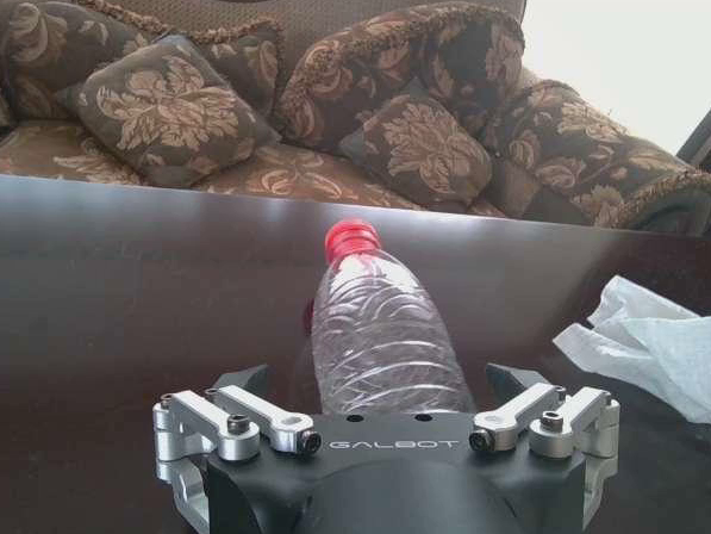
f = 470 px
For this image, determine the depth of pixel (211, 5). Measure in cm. Roughly 125.8 cm from the viewpoint.
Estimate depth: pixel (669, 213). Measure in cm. 109.4 cm.
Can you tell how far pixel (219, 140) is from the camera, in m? Roughly 1.046 m.
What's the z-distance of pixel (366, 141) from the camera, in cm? I'd estimate 125.4 cm.
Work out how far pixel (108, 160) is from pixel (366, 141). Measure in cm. It comes to 62.3 cm.
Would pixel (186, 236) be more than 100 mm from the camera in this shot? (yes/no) Yes.
